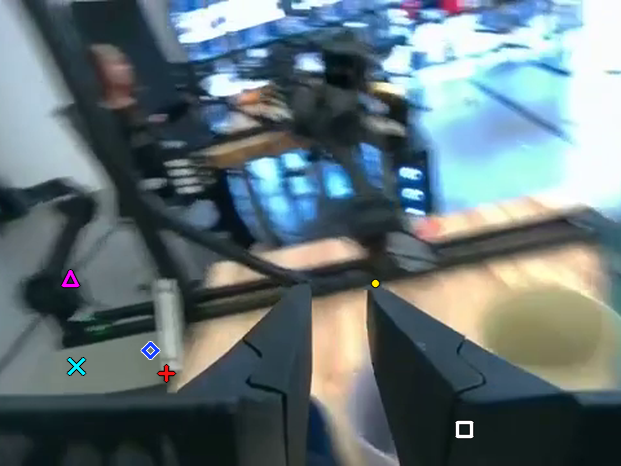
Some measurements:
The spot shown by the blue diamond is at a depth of 761 millimeters.
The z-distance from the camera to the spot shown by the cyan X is 774 millimeters.
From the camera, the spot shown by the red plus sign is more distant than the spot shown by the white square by 640 millimeters.
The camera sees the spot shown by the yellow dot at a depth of 749 millimeters.
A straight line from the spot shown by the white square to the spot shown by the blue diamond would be 789 millimeters long.
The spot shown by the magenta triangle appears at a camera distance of 807 millimeters.
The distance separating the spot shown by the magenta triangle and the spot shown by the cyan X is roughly 165 millimeters.
